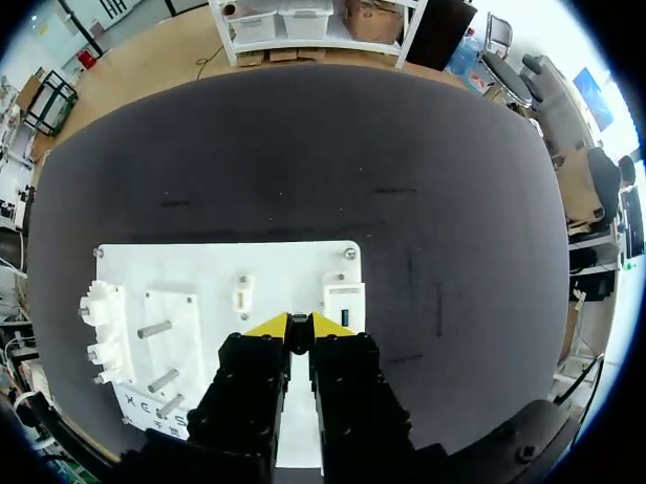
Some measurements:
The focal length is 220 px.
Q: What's the depth to the white socket block at pixel (343, 294) in cm? Tell me briefly.
A: Around 15.5 cm.
Q: I need to know which of point (480, 180) and point (310, 402) is farther from the camera. Tell me briefly.
A: That's point (480, 180).
Q: Is point (337, 61) farther from the camera than point (324, 219), or is it the other way around? Tell me briefly.
A: The farther one is point (337, 61).
Q: Q: distance between the white socket block at pixel (343, 294) and point (337, 61) in cm? Tell me briefly.
A: Roughly 136.5 cm.
Q: Please report the distance between the lens and point (464, 285). I need it in cm. Tell me briefly.
A: I'd estimate 19.1 cm.
Q: Which is nearer to the camera, would you say: point (213, 322) or point (142, 121)? Tell me briefly.
A: That would be point (213, 322).
Q: Any idea how far point (213, 322) is from point (310, 402) in cm? Tell me briefly.
A: Approximately 11.3 cm.
Q: Tell me the distance between point (480, 180) and point (324, 219). I need it in cm. Tell me briefly.
A: It comes to 19.6 cm.
